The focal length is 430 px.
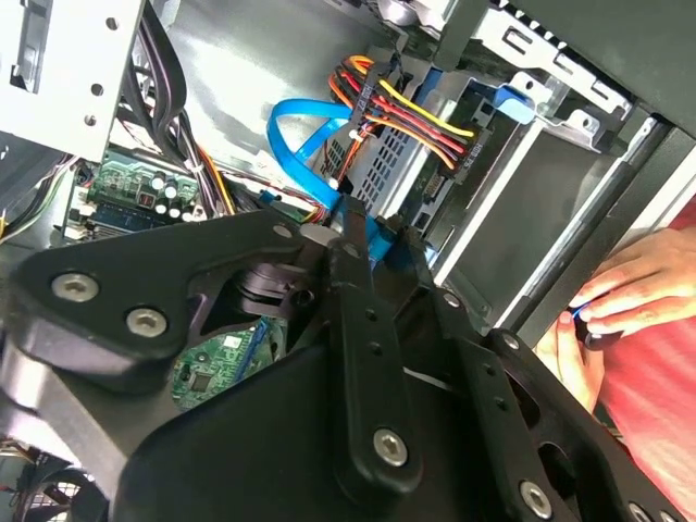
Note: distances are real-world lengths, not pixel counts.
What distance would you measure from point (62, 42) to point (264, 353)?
10.65 inches

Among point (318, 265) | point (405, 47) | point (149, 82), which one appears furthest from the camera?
point (405, 47)

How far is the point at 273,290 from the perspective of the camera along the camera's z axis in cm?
11.1

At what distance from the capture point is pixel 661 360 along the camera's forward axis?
53.4 cm

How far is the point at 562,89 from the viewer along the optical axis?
6.99 inches

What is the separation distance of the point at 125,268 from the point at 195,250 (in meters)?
0.015

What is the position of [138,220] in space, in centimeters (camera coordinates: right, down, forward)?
(-14.1, -2.6, 29.2)

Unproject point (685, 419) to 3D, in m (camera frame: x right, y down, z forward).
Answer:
(0.417, 0.198, 0.523)

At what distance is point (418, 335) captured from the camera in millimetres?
120

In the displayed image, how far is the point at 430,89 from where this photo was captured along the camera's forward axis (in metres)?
0.208

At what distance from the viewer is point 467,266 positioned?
294 mm

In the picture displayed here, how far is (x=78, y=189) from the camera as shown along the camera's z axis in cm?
28.5

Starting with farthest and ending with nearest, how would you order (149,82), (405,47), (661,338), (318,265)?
(661,338), (405,47), (149,82), (318,265)

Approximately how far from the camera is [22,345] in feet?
0.211

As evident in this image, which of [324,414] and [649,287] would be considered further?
[649,287]

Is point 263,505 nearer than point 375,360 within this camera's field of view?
Yes

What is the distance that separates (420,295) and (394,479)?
7.4 centimetres

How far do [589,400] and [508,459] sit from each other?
515mm

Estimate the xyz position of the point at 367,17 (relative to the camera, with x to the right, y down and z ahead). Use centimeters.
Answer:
(1.4, -16.1, 28.7)

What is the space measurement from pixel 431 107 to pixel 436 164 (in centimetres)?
2.7

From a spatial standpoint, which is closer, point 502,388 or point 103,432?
point 103,432

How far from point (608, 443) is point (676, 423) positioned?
0.593 m

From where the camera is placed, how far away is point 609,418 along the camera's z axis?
0.642 meters
